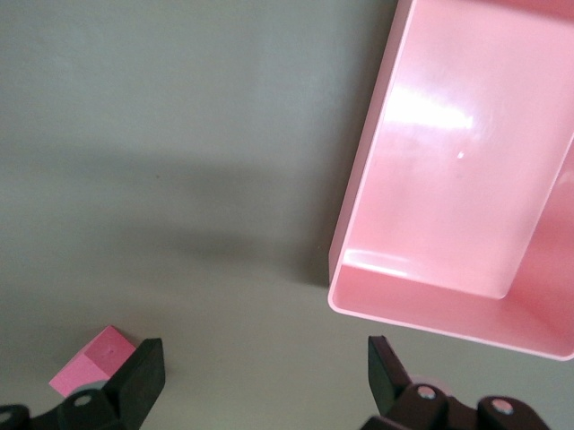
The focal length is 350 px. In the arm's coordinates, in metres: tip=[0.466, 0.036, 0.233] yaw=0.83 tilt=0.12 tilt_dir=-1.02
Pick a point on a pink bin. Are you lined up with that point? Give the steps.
Pink bin: at (465, 179)
Going straight down, the gripper lands at: (284, 221)
Error right in the image ≈ 0.200 m
Error up in the image ≈ 0.048 m
Image right, in the arm's axes = (cos(yaw), sin(yaw)) = (cos(0.83), sin(0.83)) = (0.675, 0.738)
Image up, in the arm's axes = (-sin(yaw), cos(yaw)) = (-0.738, 0.675)
Move = error right · image right + error up · image up = 0.200 · (0.675, 0.738) + 0.048 · (-0.738, 0.675) = (0.100, 0.180) m
Goal = tip + move = (0.466, 0.036) + (0.100, 0.180) = (0.566, 0.216) m
Length of the move = √(0.100² + 0.180²) = 0.206 m
Lined up (within 0.02 m)? 0.206 ≥ 0.02, so no
